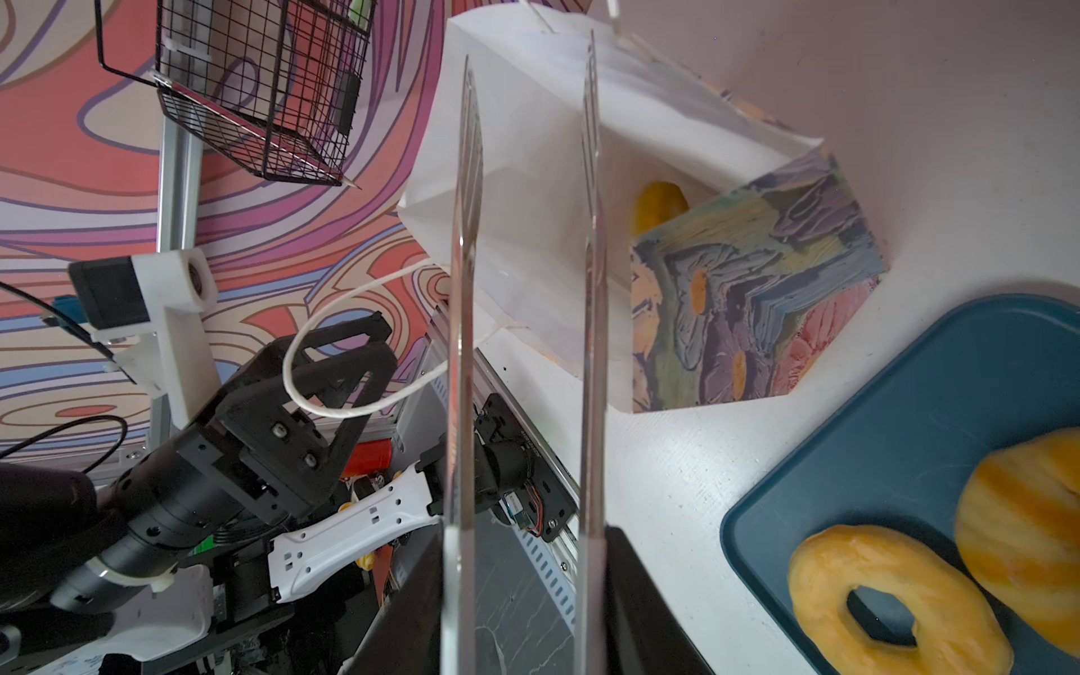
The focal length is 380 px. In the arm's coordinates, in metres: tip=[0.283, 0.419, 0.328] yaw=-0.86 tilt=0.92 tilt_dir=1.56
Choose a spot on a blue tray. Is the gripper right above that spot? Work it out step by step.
Blue tray: pixel (931, 411)
Spot straight below the gripper: (787, 432)
Offset right in the image ≈ 0.083 m
Offset up in the image ≈ 0.022 m
Image right, in the arm's axes = (cos(yaw), sin(yaw)) = (cos(-0.86), sin(-0.86)) = (0.652, -0.758)
Image up, in the arm's axes = (-sin(yaw), cos(yaw)) = (0.758, 0.652)
Move = offset right × image right + offset up × image up = 0.083 × (0.652, -0.758) + 0.022 × (0.758, 0.652) = (0.071, -0.049) m
New position = tip + move = (0.283, 0.419) + (0.071, -0.049) = (0.354, 0.370) m
Distance to move = √(0.071² + (-0.049)²) = 0.086 m
Lined up (within 0.02 m)? 0.086 ≥ 0.02, so no
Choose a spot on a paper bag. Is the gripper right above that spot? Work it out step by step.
Paper bag: pixel (721, 289)
Spot straight below the gripper: (787, 432)
Offset right in the image ≈ 0.016 m, after correcting for the viewing angle (in raw pixels, the point is left of the landing spot)
Offset up in the image ≈ 0.077 m
Image right, in the arm's axes = (cos(yaw), sin(yaw)) = (cos(-0.86), sin(-0.86)) = (0.652, -0.758)
Image up, in the arm's axes = (-sin(yaw), cos(yaw)) = (0.758, 0.652)
Move = offset right × image right + offset up × image up = 0.016 × (0.652, -0.758) + 0.077 × (0.758, 0.652) = (0.069, 0.038) m
New position = tip + move = (0.283, 0.419) + (0.069, 0.038) = (0.352, 0.457) m
Distance to move = √(0.069² + 0.038²) = 0.079 m
Lined up (within 0.02 m)? 0.079 ≥ 0.02, so no
